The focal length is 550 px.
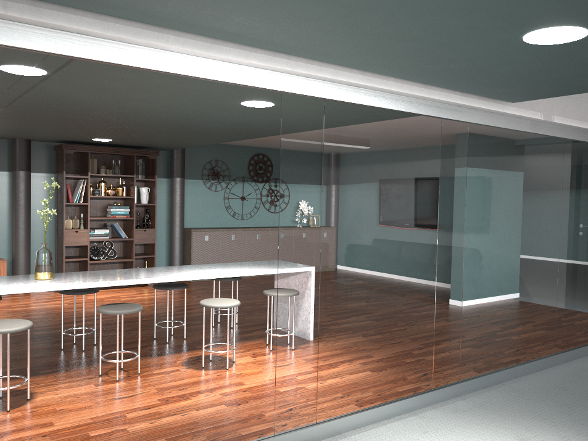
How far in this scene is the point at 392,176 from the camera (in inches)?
130

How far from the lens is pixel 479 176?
12.5ft

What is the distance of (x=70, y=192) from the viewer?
7.39m

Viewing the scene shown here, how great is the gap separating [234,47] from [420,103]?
54.1 inches

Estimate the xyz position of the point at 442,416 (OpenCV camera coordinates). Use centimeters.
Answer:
(93, 122, 340)

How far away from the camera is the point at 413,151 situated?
11.1 feet

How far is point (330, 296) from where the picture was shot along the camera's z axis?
3.05 m

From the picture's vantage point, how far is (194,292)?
758cm

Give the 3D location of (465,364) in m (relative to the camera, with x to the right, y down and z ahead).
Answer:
(1.20, 1.00, 3.81)

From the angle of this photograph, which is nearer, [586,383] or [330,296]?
[330,296]

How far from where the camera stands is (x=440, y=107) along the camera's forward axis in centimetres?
350

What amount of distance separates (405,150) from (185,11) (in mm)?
1726

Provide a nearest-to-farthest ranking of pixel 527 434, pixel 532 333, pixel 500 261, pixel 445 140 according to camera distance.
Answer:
pixel 527 434, pixel 445 140, pixel 500 261, pixel 532 333

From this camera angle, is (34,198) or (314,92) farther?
(34,198)

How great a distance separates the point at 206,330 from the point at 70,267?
129 inches

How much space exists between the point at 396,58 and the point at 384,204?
0.91 metres

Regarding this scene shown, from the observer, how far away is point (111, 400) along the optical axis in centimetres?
355

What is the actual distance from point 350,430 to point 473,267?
1.44 metres

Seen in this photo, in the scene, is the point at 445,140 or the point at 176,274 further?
the point at 176,274

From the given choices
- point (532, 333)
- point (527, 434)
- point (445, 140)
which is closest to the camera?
point (527, 434)

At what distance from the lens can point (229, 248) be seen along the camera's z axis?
890 cm

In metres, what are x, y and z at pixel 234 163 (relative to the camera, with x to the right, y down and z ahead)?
(-1.01, -0.97, 9.35)

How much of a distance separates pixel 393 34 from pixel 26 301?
19.7 feet
